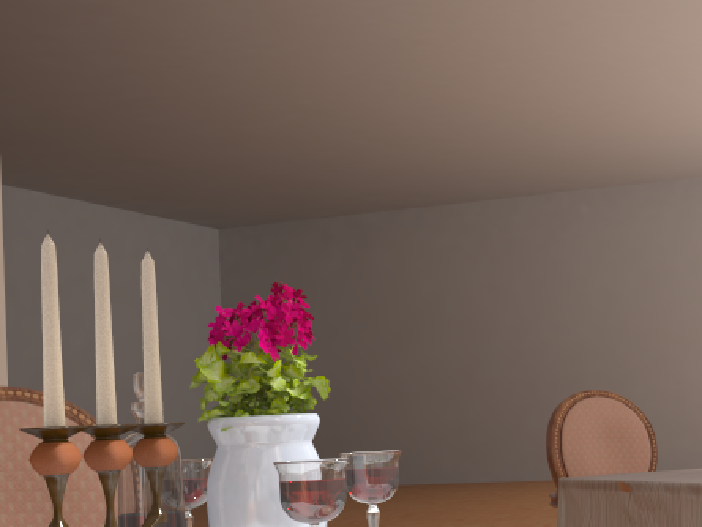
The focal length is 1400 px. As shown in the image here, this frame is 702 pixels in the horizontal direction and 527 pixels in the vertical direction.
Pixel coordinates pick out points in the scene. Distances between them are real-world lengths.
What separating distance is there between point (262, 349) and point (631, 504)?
230 cm

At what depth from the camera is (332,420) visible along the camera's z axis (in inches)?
815

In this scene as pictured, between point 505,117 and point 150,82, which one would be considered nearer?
point 150,82

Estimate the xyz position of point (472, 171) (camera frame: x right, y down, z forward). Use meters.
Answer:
(1.53, -1.16, 17.62)

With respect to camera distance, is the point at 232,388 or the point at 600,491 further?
the point at 600,491

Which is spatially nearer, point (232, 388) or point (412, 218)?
point (232, 388)

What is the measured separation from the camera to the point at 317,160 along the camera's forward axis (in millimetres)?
16609

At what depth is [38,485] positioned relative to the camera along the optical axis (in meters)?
2.12

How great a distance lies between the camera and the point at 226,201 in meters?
19.3

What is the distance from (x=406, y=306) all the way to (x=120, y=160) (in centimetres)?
556

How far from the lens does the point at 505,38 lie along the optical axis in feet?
38.2

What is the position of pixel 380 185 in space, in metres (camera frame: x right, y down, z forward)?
(0.40, -1.01, 18.44)

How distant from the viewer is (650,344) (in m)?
18.6

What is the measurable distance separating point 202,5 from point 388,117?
4.15m

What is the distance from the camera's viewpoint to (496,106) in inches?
555

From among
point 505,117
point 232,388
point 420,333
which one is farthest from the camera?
point 420,333

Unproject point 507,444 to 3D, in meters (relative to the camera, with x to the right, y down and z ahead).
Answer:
(2.19, 2.53, 19.45)

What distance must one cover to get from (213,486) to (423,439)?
62.2ft

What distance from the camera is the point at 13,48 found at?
1165 cm

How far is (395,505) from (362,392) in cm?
565

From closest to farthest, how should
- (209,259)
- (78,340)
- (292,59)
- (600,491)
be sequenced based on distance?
1. (600,491)
2. (292,59)
3. (78,340)
4. (209,259)

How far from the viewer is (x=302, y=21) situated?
36.3 feet

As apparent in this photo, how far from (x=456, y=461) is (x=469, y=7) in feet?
33.5
